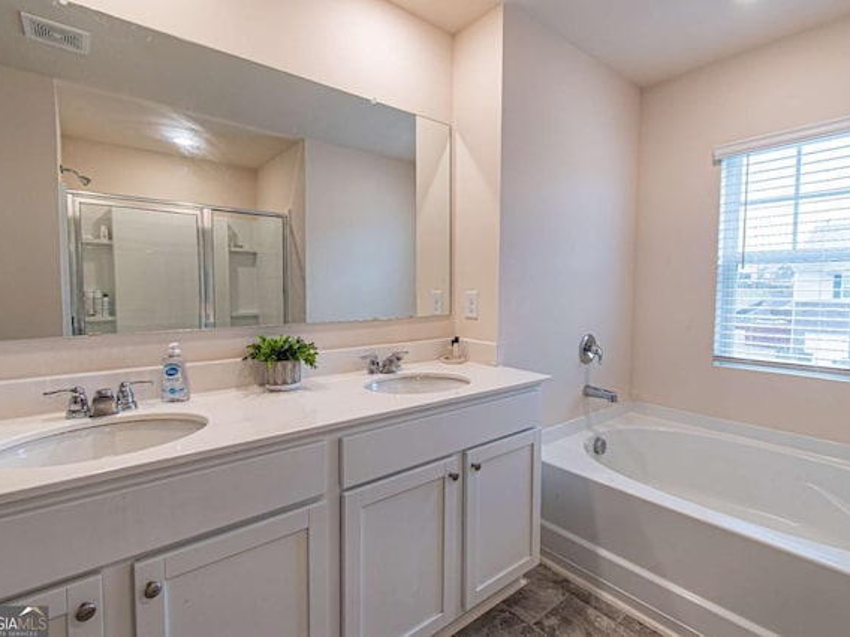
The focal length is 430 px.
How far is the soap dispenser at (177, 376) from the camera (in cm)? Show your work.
Edge pixels: (173, 342), (176, 402)
Actual span: about 18.3 cm
Span in pixels = sqrt((176 - 173)^2 + (402 - 342)^2) = 60 px
Depth = focal length * actual span / span in pixels = 430 * 18.3 / 60 = 131.2 cm
